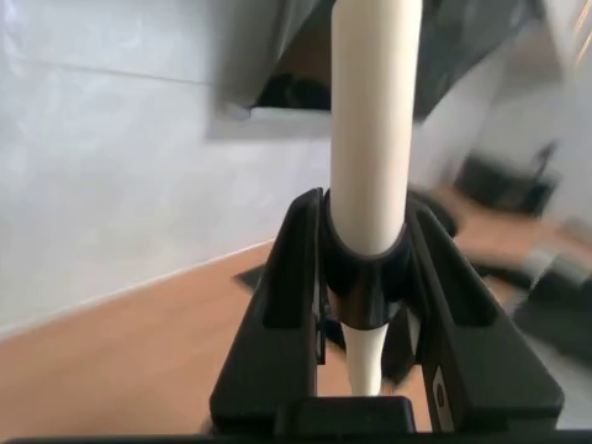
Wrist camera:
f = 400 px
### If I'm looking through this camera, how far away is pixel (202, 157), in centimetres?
77.9 cm

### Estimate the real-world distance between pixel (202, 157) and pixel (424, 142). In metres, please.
1.031 m

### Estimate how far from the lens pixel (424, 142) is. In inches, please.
60.3 in

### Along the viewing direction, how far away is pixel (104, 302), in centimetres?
73.7 cm

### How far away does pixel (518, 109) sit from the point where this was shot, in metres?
1.891 m

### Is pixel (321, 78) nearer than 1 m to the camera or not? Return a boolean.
true

